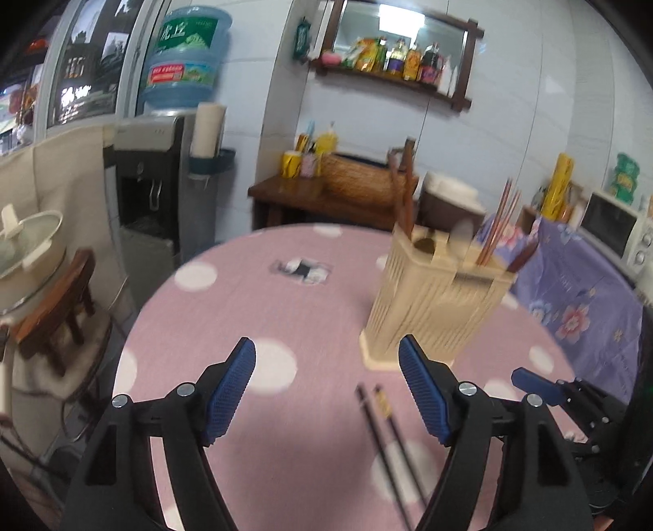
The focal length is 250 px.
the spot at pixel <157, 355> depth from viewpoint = 22.8 cm.
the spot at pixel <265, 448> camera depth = 18.1 cm.
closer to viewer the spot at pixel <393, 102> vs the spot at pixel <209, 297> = The spot at pixel <209, 297>.
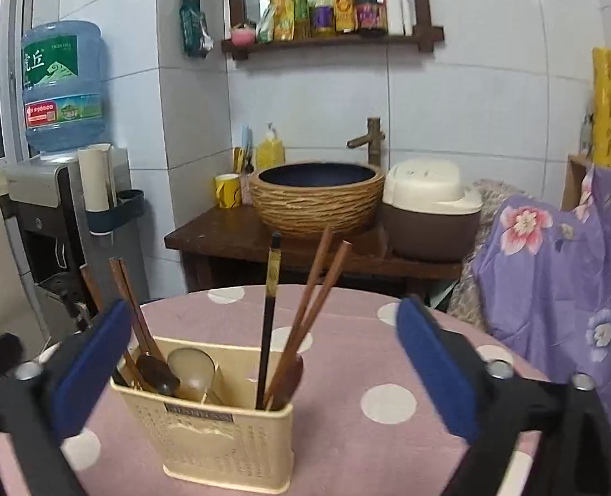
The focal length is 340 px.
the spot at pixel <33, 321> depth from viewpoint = 92.8 cm.
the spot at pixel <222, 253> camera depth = 88.8 cm.
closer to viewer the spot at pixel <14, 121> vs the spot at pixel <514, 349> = The spot at pixel <514, 349>.
